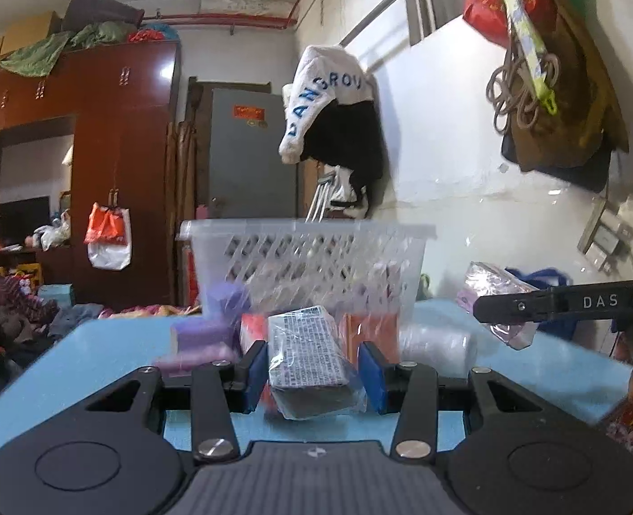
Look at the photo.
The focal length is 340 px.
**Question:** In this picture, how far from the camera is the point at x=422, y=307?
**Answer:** Approx. 49 centimetres

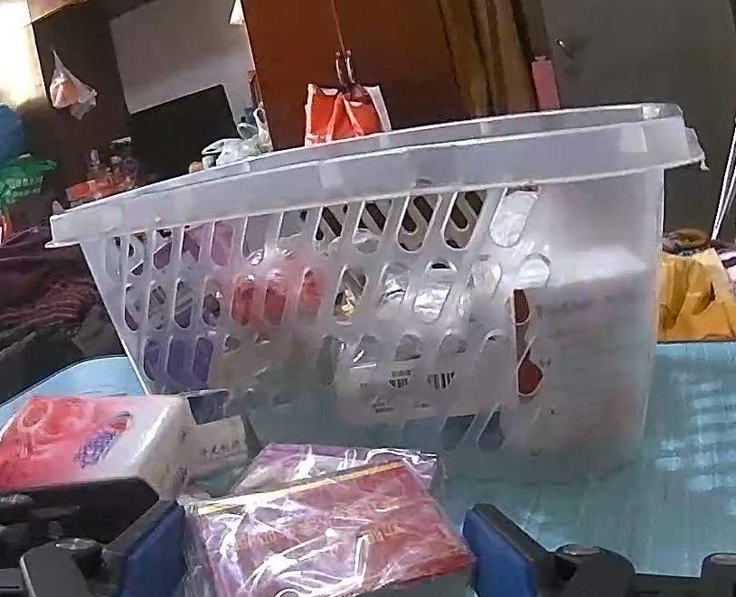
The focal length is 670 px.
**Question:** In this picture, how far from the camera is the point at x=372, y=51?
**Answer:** Approx. 233 centimetres

